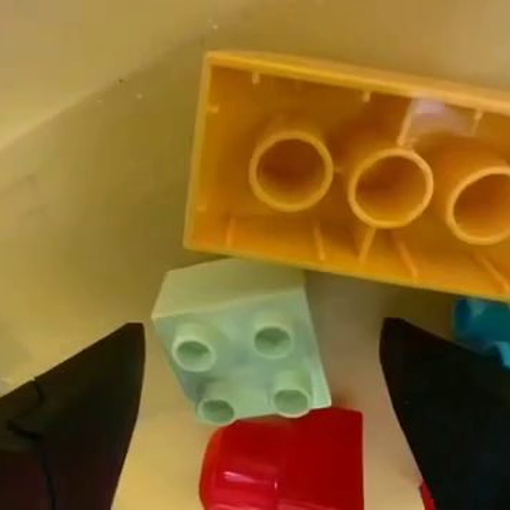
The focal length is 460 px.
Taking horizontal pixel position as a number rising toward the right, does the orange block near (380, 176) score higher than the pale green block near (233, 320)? Yes
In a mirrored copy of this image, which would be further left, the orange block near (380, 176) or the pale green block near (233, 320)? The orange block
